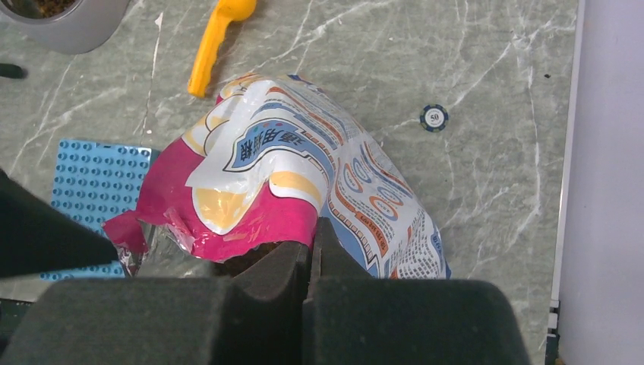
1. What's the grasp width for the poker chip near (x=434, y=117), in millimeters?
approx. 38mm
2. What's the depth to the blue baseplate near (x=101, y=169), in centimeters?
approx. 44.3cm
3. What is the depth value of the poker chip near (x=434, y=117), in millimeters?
approx. 465mm
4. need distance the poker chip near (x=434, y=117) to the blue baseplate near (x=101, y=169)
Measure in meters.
approx. 0.465m
